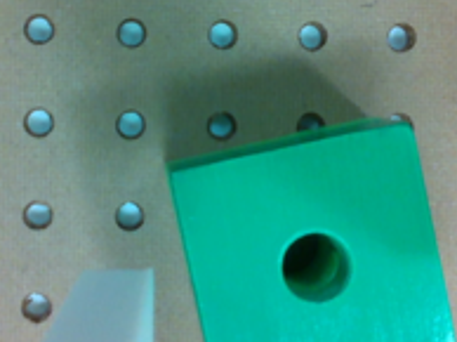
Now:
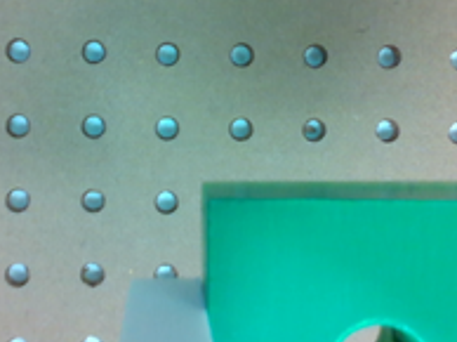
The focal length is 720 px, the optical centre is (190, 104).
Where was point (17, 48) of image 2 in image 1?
out of view
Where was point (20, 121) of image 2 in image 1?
out of view
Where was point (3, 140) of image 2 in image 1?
out of view
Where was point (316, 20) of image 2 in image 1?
out of view
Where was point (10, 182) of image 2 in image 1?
out of view
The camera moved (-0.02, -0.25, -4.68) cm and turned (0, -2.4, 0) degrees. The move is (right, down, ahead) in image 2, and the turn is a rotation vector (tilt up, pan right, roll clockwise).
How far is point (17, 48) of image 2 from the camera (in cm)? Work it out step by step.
Same point in image 1: out of view, so can't triangulate
Depth ≈ 24.6 cm
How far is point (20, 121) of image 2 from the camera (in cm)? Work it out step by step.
Same point in image 1: out of view, so can't triangulate
Depth ≈ 24.5 cm
